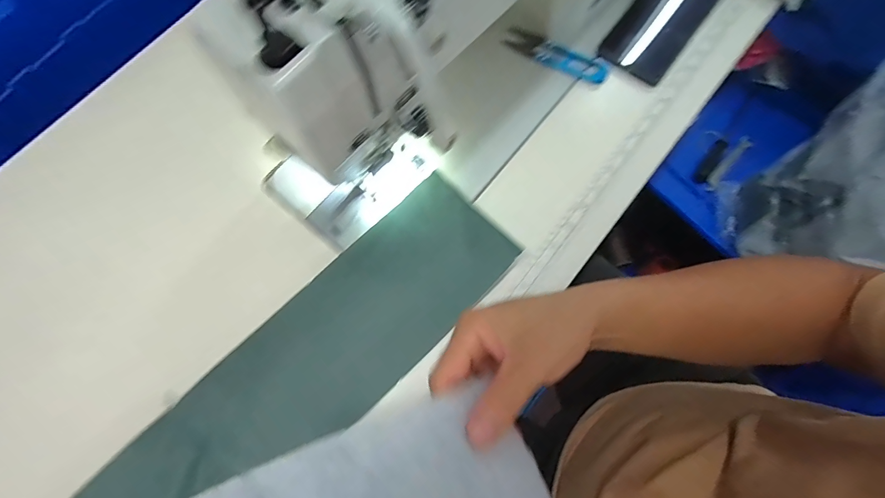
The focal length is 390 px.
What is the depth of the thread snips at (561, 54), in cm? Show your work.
Edge pixels: (505, 39), (605, 80)
Real span ≈ 12.0 cm
Apparent span = √((605 - 505)² + (80 - 39)²) = 108 px
Depth = focal length · real span / apparent span = 390 · 12.0 / 108 = 43.3 cm
